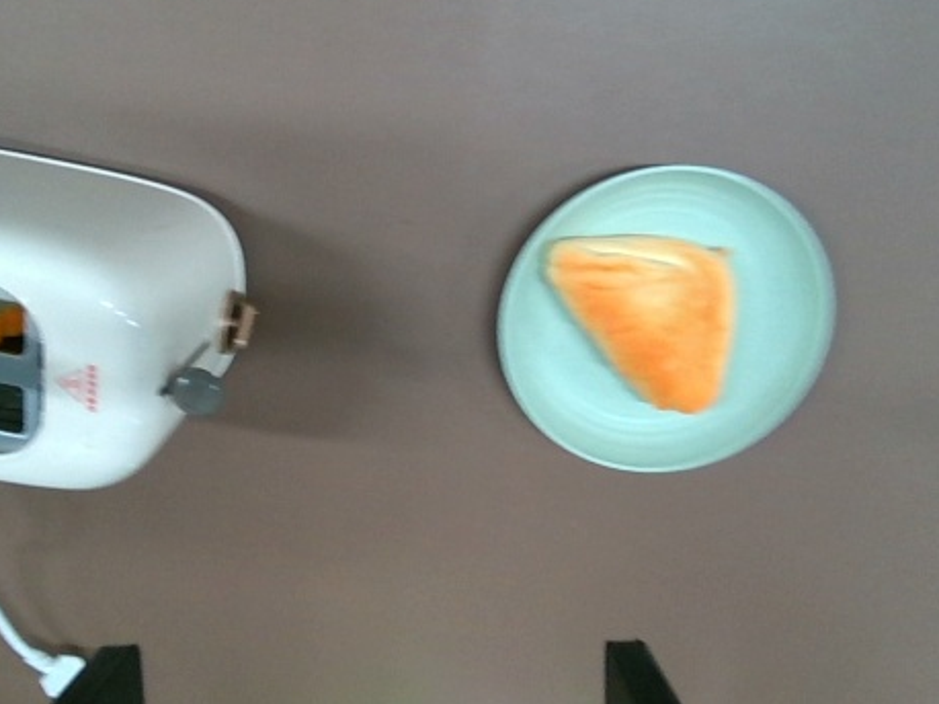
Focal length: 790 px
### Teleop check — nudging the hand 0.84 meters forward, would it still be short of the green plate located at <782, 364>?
Nope

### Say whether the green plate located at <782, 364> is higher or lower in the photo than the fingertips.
Higher

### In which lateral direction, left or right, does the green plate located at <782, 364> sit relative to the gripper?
Right

